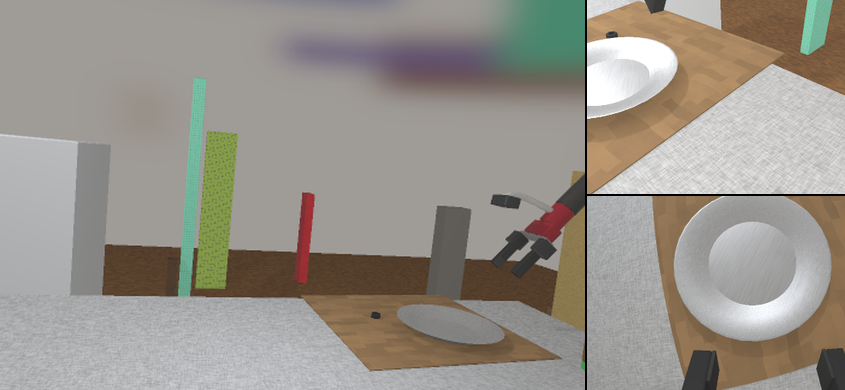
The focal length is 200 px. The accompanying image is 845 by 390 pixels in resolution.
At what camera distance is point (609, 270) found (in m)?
0.34

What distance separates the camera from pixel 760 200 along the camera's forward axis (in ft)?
0.93

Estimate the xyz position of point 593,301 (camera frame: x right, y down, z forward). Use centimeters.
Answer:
(-22.9, 1.6, 33.5)

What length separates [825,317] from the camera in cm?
25.4

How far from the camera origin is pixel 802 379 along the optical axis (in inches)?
9.79

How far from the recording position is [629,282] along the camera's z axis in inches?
12.73

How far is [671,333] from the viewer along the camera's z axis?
29.6cm

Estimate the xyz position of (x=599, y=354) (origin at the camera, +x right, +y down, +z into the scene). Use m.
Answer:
(-0.213, 0.107, 0.317)

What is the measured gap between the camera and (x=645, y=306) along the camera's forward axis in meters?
0.31

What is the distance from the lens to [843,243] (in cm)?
26.3

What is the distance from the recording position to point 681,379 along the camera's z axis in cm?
28.2
